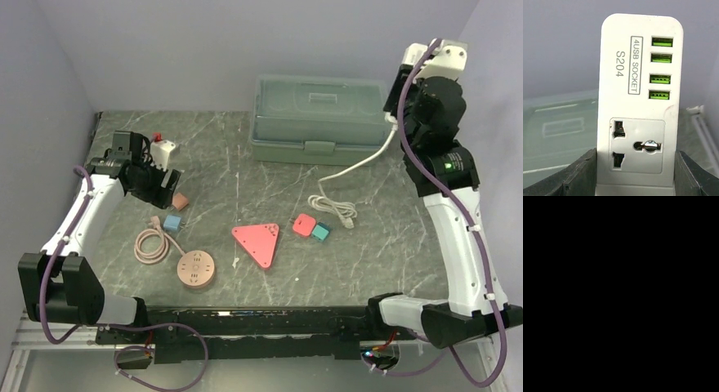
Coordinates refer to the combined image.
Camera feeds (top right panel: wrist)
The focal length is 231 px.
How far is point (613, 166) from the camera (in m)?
0.138
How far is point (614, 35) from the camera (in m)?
0.131
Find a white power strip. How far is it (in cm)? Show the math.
Pixel: (637, 79)
Edge pixels: (597, 133), (676, 137)
Apparent size = sqrt((676 - 597)**2 + (137 - 133)**2) = 79 px
Actual size ~ 4.7 cm
Depth = focal length * actual size / apparent size = 231 * 4.7 / 79 = 13.7 cm
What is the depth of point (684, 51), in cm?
58.1
